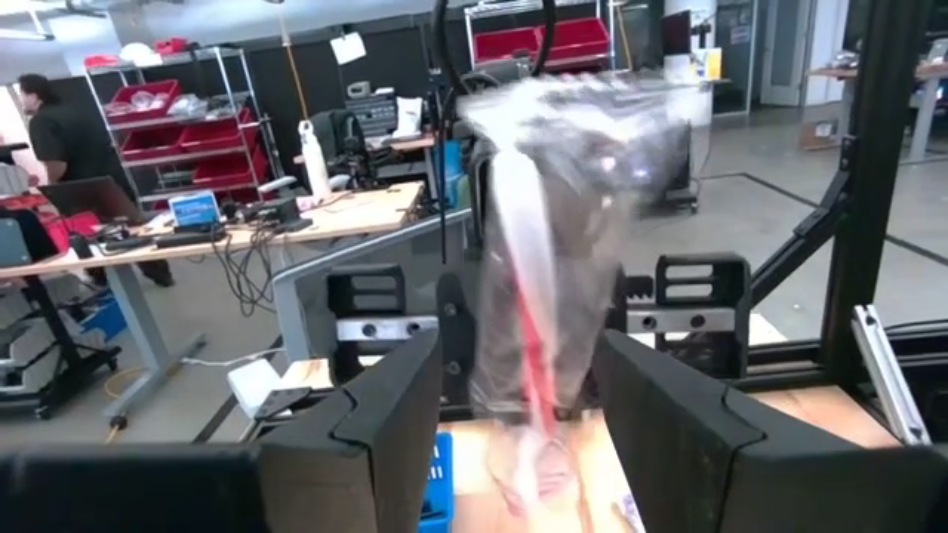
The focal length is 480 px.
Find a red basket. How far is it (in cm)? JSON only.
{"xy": [209, 135], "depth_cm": 432.5}
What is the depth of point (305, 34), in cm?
433.5
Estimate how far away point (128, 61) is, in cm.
423.3
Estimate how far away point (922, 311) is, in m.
2.20
